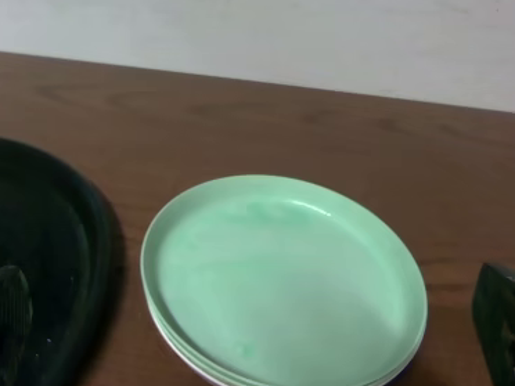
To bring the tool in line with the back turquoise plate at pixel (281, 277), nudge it right.
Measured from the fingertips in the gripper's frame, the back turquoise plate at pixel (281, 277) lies 2.6 cm to the right, 14.4 cm down and 17.0 cm forward.
